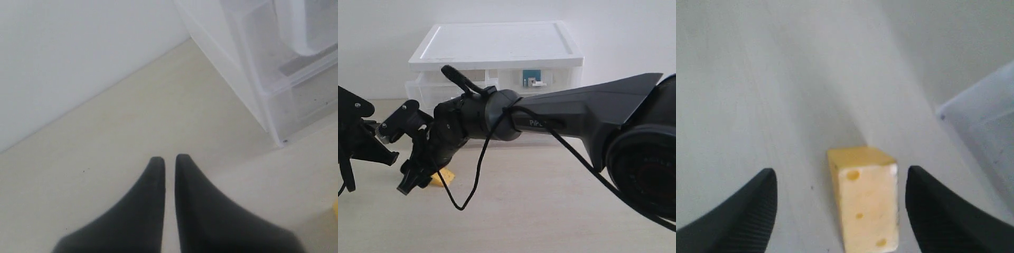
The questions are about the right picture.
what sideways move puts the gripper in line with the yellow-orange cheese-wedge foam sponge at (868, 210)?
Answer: right by 0.6 inches
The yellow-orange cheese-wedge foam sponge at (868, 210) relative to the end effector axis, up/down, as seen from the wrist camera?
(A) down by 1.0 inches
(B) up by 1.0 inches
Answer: (A) down by 1.0 inches
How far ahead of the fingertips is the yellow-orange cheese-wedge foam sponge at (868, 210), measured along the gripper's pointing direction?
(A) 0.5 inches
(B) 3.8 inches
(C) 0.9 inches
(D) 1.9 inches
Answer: (A) 0.5 inches
